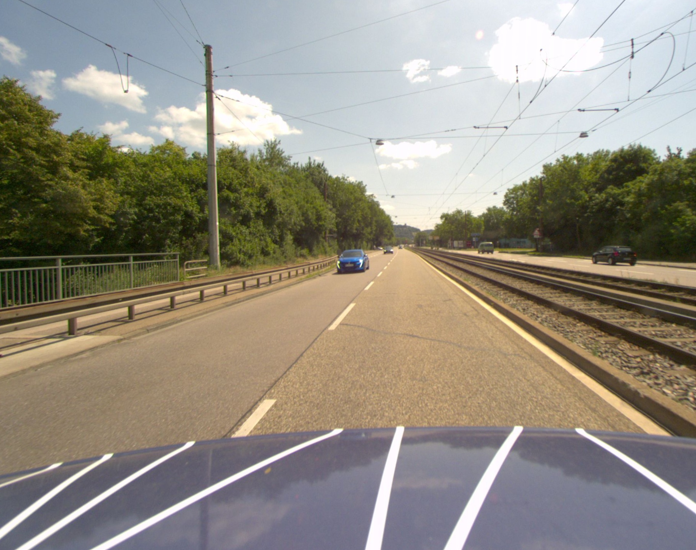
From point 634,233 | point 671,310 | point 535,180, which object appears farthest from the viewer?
point 535,180

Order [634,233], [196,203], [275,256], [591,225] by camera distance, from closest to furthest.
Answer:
1. [196,203]
2. [275,256]
3. [634,233]
4. [591,225]

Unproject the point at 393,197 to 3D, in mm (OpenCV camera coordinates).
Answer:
(6287, -10243, 45450)

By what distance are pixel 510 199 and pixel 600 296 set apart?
6885 centimetres

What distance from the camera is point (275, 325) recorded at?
8.06m

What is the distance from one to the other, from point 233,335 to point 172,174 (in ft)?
54.2

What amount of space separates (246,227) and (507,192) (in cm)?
6352

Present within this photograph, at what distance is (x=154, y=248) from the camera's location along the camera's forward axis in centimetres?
1896

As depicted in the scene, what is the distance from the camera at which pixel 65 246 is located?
46.1 feet

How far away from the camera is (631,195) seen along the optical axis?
1244 inches

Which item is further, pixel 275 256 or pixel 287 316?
pixel 275 256

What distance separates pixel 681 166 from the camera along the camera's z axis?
25.6 meters

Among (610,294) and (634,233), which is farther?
(634,233)

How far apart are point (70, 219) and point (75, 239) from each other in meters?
0.68

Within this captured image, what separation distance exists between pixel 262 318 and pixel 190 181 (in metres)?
15.1

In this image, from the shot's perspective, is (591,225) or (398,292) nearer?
(398,292)

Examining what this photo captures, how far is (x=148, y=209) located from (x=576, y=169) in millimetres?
49385

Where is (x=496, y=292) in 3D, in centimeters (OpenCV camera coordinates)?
(516, 62, 1144)

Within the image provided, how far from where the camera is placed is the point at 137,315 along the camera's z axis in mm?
9541

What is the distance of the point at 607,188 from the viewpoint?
39.7 metres

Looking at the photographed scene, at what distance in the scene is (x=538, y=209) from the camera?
56364 millimetres

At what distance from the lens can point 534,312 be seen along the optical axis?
7.94m

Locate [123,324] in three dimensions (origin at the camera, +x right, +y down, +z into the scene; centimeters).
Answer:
(-485, 106, 869)
